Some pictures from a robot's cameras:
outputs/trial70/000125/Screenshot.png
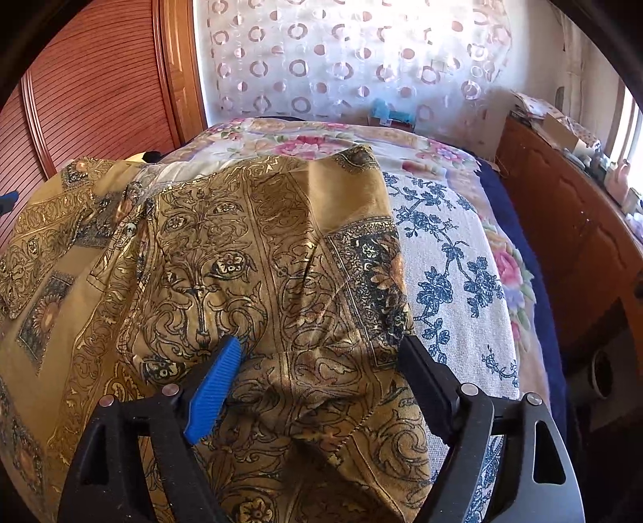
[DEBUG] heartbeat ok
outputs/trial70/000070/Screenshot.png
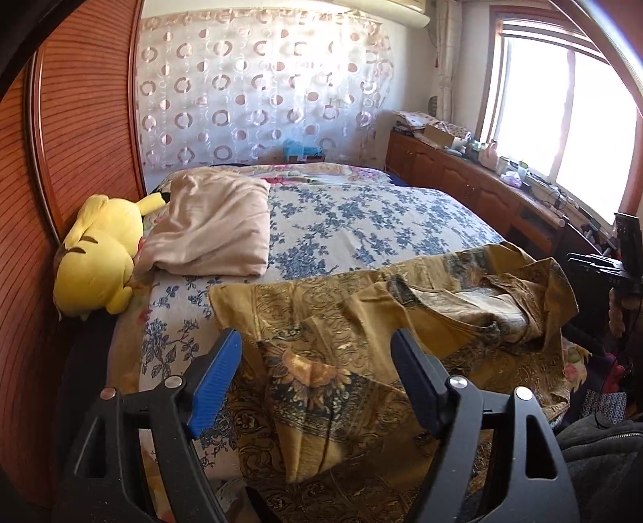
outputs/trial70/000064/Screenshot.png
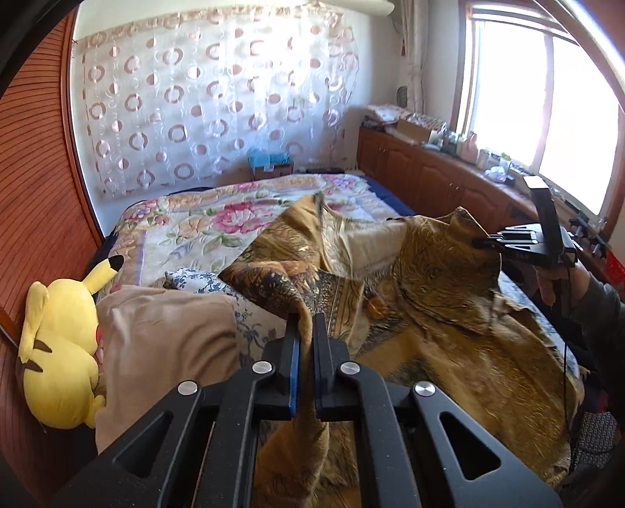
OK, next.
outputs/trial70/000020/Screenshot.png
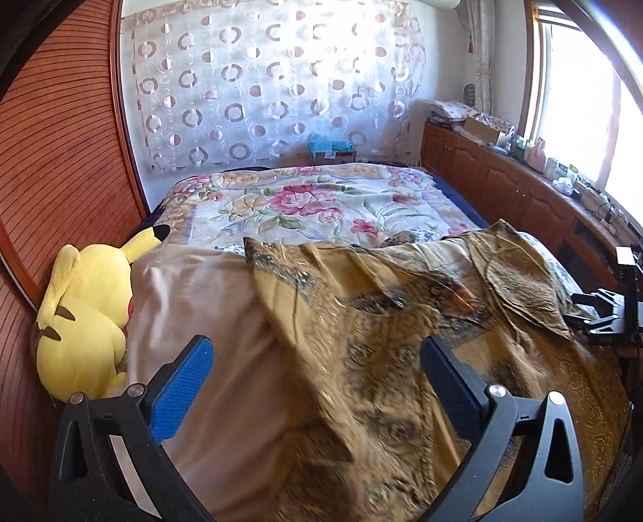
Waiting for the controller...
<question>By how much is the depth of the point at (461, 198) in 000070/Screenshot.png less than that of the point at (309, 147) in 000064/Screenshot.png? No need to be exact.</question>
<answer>360 mm.</answer>
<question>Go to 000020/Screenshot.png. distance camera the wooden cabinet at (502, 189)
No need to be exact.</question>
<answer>About 1177 mm.</answer>
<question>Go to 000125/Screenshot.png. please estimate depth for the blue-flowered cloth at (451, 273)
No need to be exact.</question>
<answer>About 147 mm.</answer>
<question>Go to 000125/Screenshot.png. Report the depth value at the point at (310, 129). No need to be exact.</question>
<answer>About 1006 mm.</answer>
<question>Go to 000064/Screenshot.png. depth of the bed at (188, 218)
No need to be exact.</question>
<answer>About 932 mm.</answer>
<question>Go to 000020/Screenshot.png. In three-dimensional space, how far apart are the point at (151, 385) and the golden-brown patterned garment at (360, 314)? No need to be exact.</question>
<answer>About 188 mm.</answer>
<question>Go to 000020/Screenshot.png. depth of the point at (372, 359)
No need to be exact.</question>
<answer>About 192 mm.</answer>
